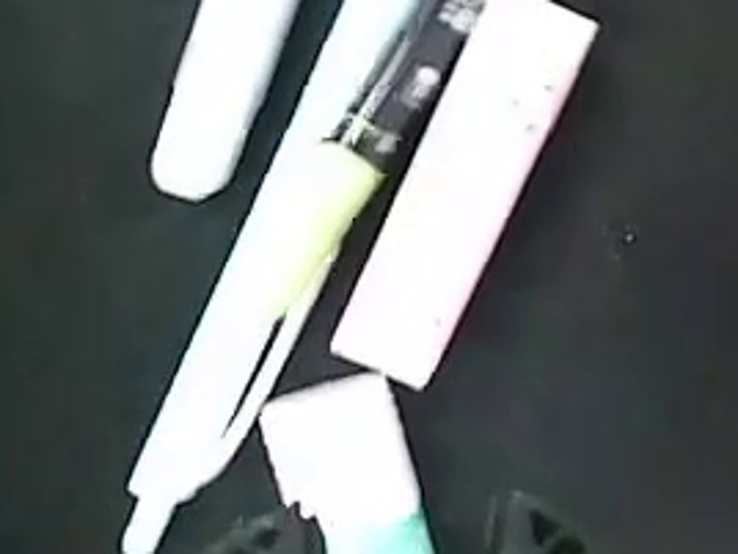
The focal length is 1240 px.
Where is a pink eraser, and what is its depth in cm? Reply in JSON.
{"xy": [461, 175], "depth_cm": 18.8}
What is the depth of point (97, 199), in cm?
20.0
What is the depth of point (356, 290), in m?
0.20
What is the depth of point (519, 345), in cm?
20.0
